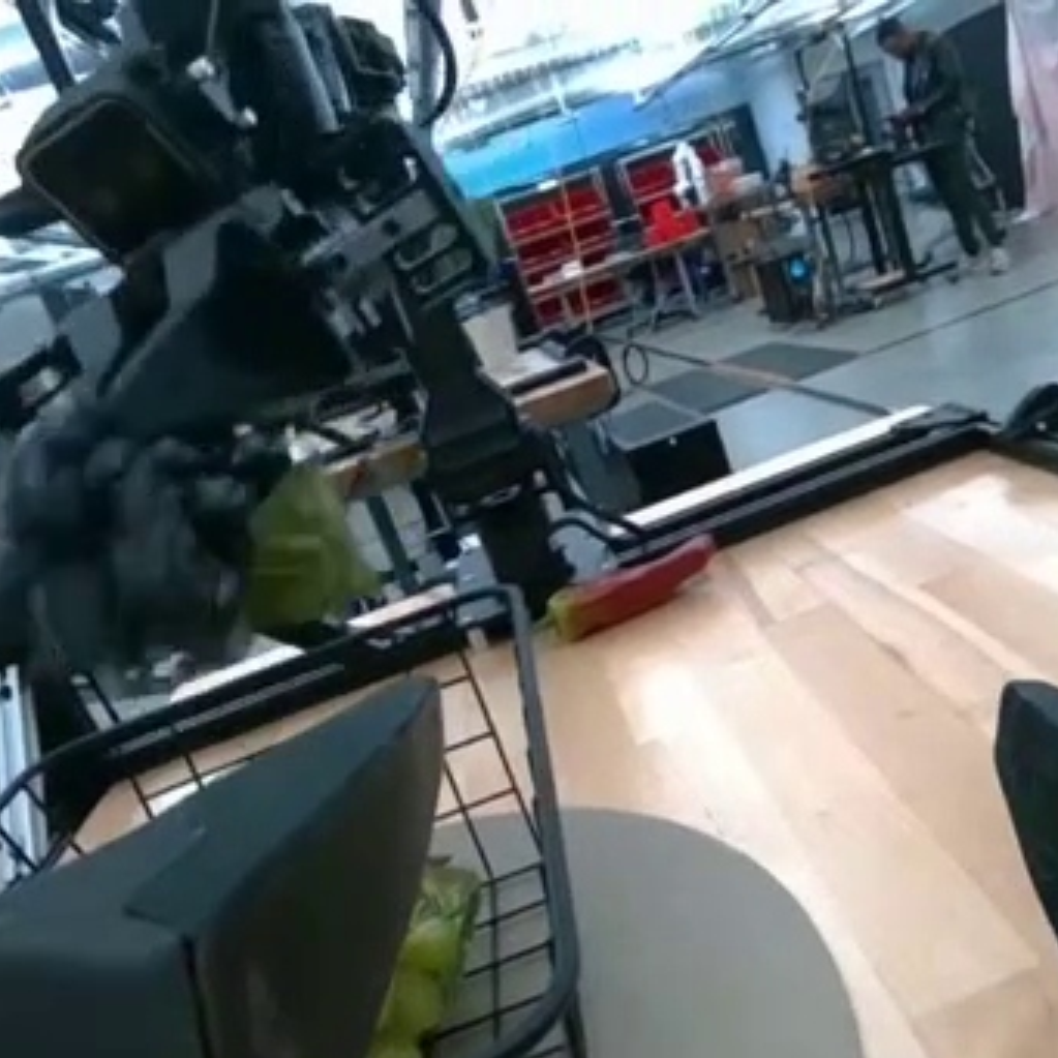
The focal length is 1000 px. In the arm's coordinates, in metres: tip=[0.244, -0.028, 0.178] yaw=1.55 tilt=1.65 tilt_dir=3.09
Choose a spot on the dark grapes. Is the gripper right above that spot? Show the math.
Dark grapes: at (116, 544)
Going straight down, the gripper lands: below the image
Error right in the image ≈ -0.136 m
Error up in the image ≈ 0.132 m
Image right, in the arm's axes = (cos(yaw), sin(yaw)) = (cos(1.55), sin(1.55)) = (0.021, 1.000)
Image up, in the arm's axes = (-sin(yaw), cos(yaw)) = (-1.000, 0.021)
Move = error right × image right + error up × image up = -0.136 × (0.021, 1.000) + 0.132 × (-1.000, 0.021) = (-0.135, -0.133) m
New position = tip + move = (0.244, -0.028) + (-0.135, -0.133) = (0.109, -0.161) m
Distance to move = √((-0.135)² + (-0.133)²) = 0.190 m
Lined up (within 0.02 m)? 0.190 ≥ 0.02, so no
